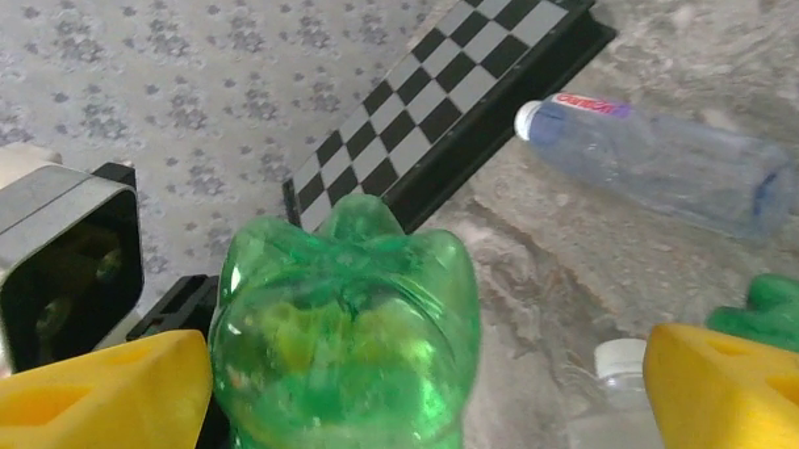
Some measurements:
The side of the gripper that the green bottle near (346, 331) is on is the left.
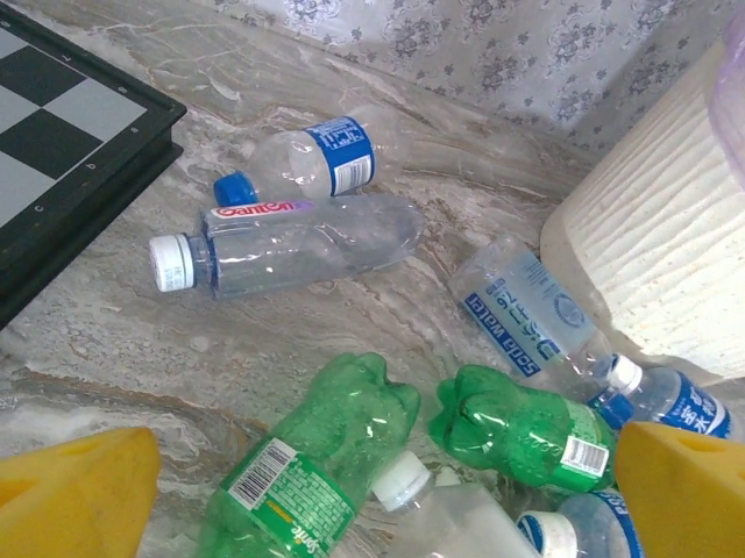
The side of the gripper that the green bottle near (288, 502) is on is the left.
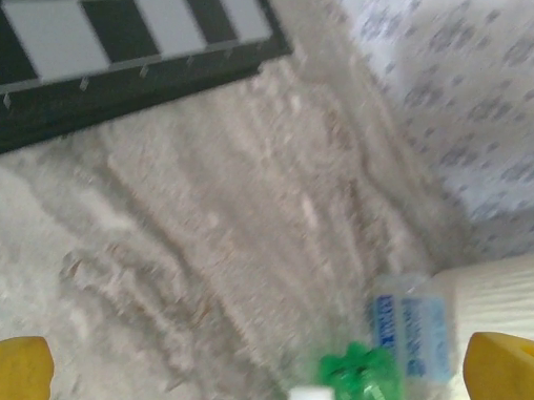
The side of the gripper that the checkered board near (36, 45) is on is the left.
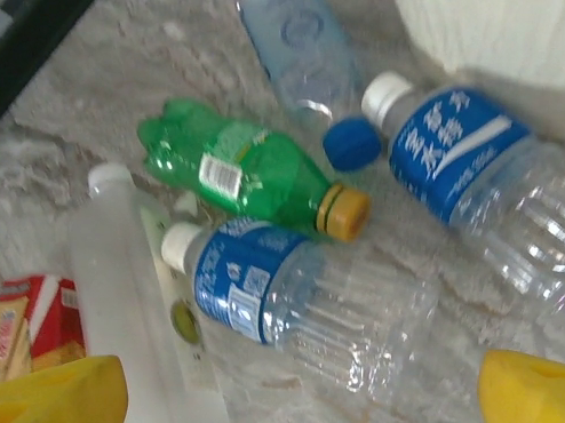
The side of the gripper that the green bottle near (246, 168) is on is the left.
